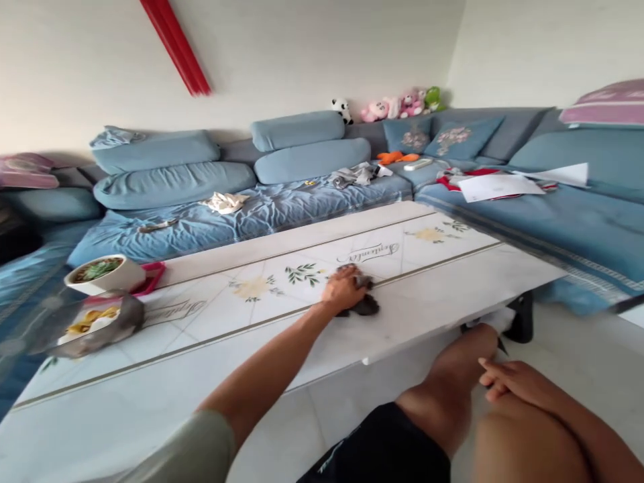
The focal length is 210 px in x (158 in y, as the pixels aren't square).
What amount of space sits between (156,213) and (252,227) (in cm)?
69.6

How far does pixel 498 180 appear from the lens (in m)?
0.973

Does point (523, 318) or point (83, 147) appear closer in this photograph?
point (523, 318)

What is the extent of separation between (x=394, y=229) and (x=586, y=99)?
1191 millimetres

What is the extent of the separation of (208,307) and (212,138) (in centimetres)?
146.0

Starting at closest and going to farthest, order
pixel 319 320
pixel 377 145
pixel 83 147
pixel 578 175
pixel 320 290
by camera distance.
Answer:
pixel 319 320, pixel 320 290, pixel 578 175, pixel 83 147, pixel 377 145

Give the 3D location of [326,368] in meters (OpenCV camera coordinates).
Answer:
(0.010, 0.325, 0.408)

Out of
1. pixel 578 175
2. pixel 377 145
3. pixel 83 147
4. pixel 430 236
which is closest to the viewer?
pixel 430 236

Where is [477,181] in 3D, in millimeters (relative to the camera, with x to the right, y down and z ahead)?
(786, -401, 1022)

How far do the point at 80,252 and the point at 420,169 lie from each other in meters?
1.930

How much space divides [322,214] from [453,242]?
682 mm

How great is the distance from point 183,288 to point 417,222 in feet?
2.690

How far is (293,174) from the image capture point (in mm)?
1507

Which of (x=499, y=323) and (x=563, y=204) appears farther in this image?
(x=563, y=204)

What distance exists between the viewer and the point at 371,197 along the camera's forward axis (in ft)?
3.912

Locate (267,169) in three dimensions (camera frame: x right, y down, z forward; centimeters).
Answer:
(-37.5, -66.5, 146.9)

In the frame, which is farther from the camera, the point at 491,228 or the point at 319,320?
the point at 491,228

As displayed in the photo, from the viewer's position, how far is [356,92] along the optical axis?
4.920ft

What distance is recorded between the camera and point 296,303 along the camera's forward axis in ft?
1.739

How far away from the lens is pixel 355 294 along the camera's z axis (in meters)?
0.485

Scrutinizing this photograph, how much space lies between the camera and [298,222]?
114.7 cm

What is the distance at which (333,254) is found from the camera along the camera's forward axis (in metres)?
0.670

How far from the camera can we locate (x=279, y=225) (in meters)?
1.109
